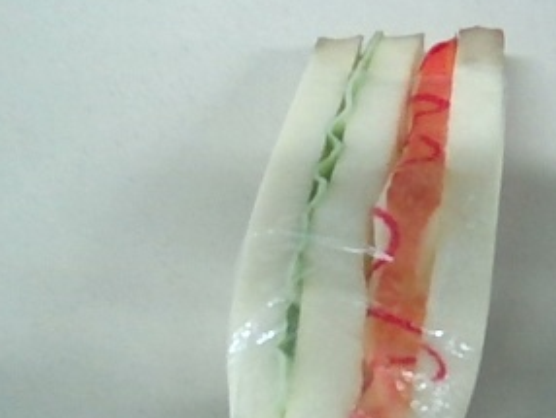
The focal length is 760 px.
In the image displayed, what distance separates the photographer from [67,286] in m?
0.237

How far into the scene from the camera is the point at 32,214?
9.20 inches

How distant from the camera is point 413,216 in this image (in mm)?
139

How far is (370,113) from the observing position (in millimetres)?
155

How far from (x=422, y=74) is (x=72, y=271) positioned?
0.126m

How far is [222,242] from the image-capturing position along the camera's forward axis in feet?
0.742

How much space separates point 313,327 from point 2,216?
0.136 m

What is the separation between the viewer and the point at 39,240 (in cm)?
23.5

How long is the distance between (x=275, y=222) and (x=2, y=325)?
133 millimetres

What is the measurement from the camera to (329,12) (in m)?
0.208

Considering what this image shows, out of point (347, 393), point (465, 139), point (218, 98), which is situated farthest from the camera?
point (218, 98)

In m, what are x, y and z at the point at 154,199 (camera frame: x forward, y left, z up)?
(0.227, 0.035, 0.003)

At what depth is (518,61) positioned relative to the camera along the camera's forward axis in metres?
0.202

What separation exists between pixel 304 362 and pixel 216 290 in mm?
104

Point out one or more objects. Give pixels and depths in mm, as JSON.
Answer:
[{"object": "sandwich", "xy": [368, 337], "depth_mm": 129}]

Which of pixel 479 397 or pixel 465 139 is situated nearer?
pixel 465 139

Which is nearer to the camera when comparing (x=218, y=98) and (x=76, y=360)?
(x=218, y=98)

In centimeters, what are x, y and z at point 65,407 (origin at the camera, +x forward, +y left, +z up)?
(24.6, 6.5, -6.2)
